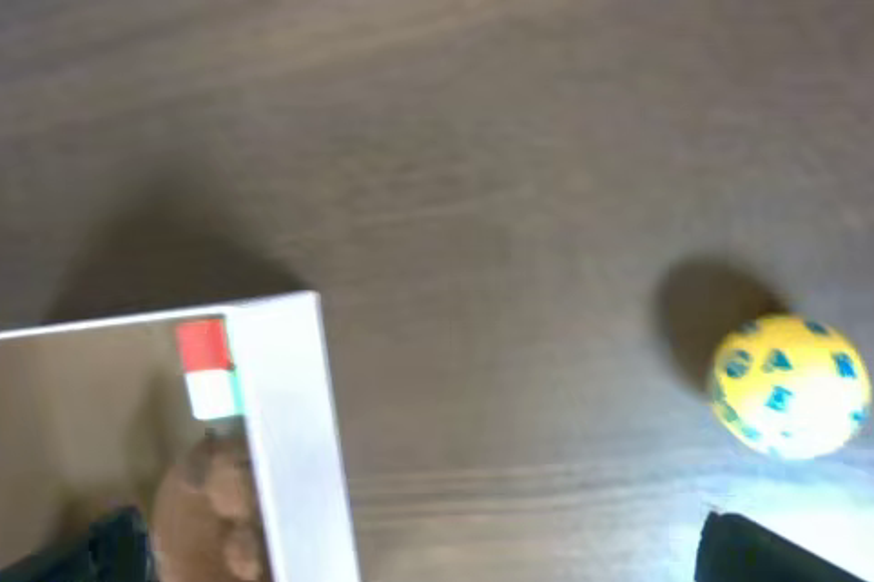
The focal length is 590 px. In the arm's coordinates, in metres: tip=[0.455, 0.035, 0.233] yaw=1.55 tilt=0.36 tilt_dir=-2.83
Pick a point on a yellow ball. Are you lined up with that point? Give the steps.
Yellow ball: pixel (789, 374)
Going straight down, the gripper lands at: (485, 349)
Gap right in the picture ≈ 0.135 m
Gap up in the picture ≈ 0.000 m
Picture right, in the arm's axes = (cos(yaw), sin(yaw)) = (cos(1.55), sin(1.55)) = (0.021, 1.000)
Picture up, in the arm's axes = (-sin(yaw), cos(yaw)) = (-1.000, 0.021)
Move = gap right × picture right + gap up × picture up = 0.135 × (0.021, 1.000) + 0.000 × (-1.000, 0.021) = (0.003, 0.135) m
Target = tip + move = (0.455, 0.035) + (0.003, 0.135) = (0.458, 0.170) m
Distance to move = √(0.003² + 0.135²) = 0.135 m
Lined up (within 0.02 m)? 0.135 ≥ 0.02, so no
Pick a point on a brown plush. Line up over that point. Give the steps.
Brown plush: pixel (205, 519)
Going straight down, the gripper lands at: (485, 349)
Gap right in the picture ≈ -0.135 m
Gap up in the picture ≈ -0.080 m
Picture right, in the arm's axes = (cos(yaw), sin(yaw)) = (cos(1.55), sin(1.55)) = (0.021, 1.000)
Picture up, in the arm's axes = (-sin(yaw), cos(yaw)) = (-1.000, 0.021)
Move = gap right × picture right + gap up × picture up = -0.135 × (0.021, 1.000) + (-0.080) × (-1.000, 0.021) = (0.077, -0.137) m
Target = tip + move = (0.455, 0.035) + (0.077, -0.137) = (0.532, -0.102) m
Distance to move = √(0.077² + (-0.137)²) = 0.157 m
Lined up already (within 0.02 m)? 0.157 ≥ 0.02, so no
